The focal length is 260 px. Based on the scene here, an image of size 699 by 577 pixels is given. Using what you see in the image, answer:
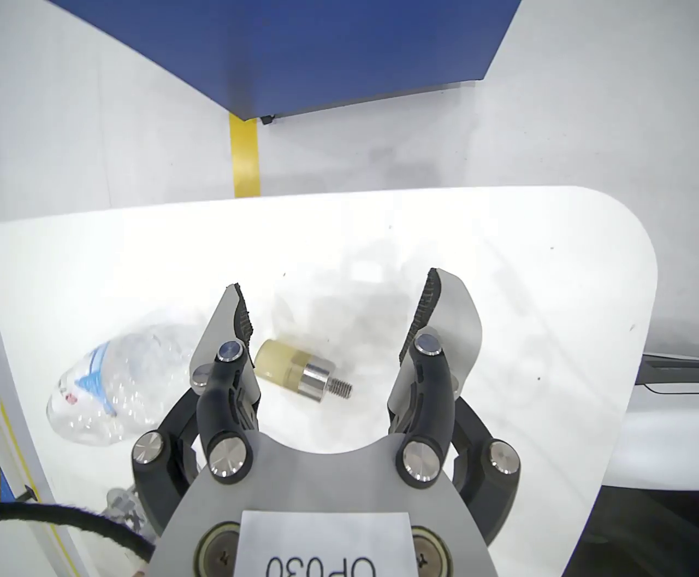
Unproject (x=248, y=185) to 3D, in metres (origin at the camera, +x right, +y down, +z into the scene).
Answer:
(-0.269, -0.276, 0.804)

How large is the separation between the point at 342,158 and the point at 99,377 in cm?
69.9

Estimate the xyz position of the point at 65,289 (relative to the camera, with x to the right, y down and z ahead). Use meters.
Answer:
(-0.244, 0.014, 0.224)

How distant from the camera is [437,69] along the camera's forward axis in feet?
1.652

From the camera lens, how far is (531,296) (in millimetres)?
122

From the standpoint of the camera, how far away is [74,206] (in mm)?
1079

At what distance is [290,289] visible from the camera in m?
0.158

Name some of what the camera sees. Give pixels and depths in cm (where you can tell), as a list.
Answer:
- table (491,246): 12.4 cm
- threaded cylinder (298,372): 14.9 cm
- crushed bottle (110,383)

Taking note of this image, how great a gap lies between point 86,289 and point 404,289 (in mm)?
261

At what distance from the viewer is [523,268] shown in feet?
0.398

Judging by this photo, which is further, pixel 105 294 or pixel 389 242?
pixel 105 294

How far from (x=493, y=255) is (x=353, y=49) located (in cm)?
50.4

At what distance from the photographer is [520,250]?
12.1cm

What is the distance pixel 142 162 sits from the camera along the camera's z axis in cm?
93.6

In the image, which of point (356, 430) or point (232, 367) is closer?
point (232, 367)

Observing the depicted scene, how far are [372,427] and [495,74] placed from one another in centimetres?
80.2

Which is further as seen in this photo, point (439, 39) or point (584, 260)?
point (439, 39)

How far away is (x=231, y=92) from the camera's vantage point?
573 mm
